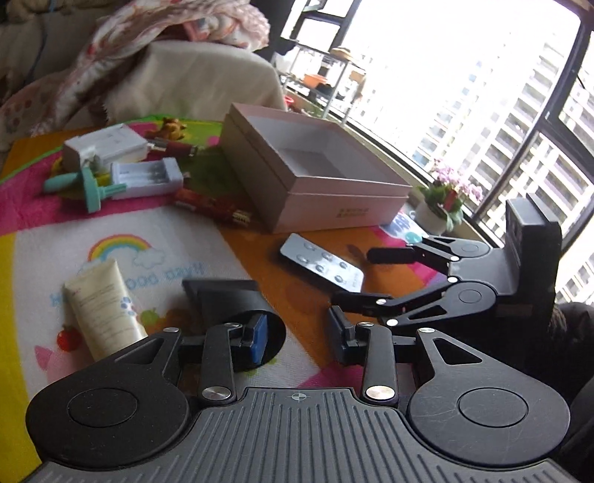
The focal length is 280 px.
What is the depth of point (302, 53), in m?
2.33
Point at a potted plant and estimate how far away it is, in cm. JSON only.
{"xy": [442, 204], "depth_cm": 161.8}
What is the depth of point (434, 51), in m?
1.68
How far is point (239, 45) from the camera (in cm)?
45.8
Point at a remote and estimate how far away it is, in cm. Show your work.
Position in the image: (323, 266)
Endpoints: (284, 242), (361, 286)
Size in pixels = √((361 − 284)² + (286 − 242)²) = 89 px
Physical size ≈ 8.4 cm
Depth = focal length × physical size / size in pixels = 280 × 8.4 / 89 = 26.4 cm
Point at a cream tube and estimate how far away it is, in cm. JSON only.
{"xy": [106, 305], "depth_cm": 14.0}
